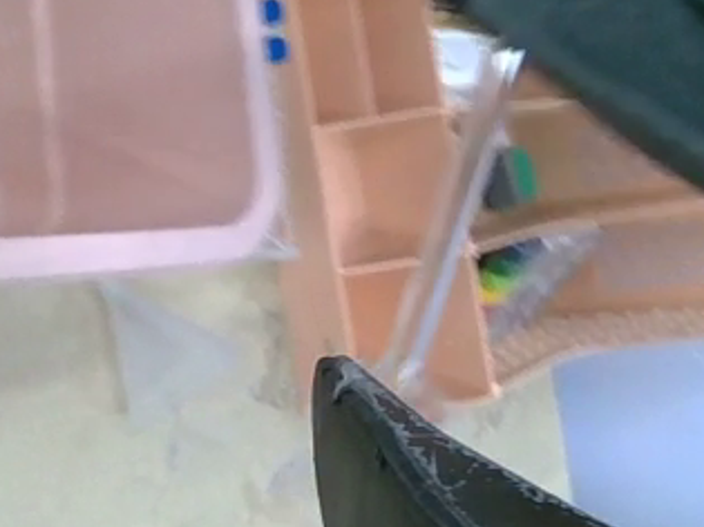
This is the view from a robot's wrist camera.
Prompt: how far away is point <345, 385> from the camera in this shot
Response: about 129 mm

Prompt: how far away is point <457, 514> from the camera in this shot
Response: about 88 mm

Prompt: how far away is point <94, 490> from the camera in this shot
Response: about 433 mm

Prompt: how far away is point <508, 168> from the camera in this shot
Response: about 754 mm

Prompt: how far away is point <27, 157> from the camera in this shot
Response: about 385 mm

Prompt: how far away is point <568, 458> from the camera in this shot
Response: about 861 mm

